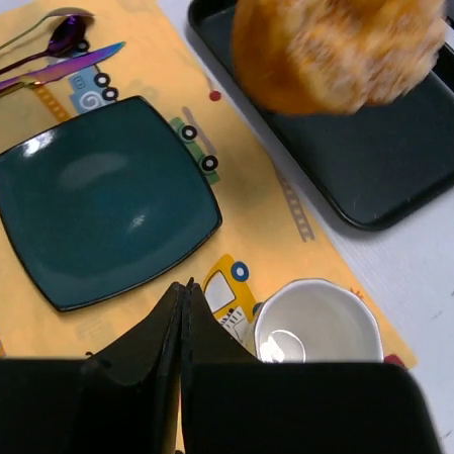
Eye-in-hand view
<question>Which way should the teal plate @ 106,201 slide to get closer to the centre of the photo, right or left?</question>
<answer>right</answer>
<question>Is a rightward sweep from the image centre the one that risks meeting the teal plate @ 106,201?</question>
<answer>no</answer>
